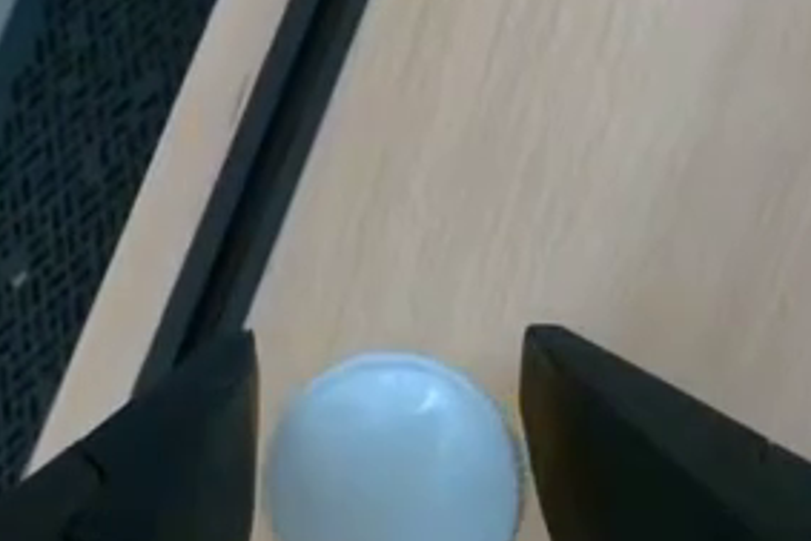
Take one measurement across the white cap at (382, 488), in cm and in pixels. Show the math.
True size ≈ 2.5 cm
Edge pixels: (267, 488), (520, 488)
Size in the image = 520 − 267 = 253 px
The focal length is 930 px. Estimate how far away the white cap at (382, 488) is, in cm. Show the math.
Distance = focal length × true size ÷ size in the image = 930 × 2.5 ÷ 253 = 9.2 cm
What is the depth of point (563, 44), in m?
0.157
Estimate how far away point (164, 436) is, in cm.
7.6
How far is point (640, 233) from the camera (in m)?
0.149
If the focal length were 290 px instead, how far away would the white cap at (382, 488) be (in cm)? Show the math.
Distance = focal length × true size ÷ size in the image = 290 × 2.5 ÷ 253 = 2.9 cm
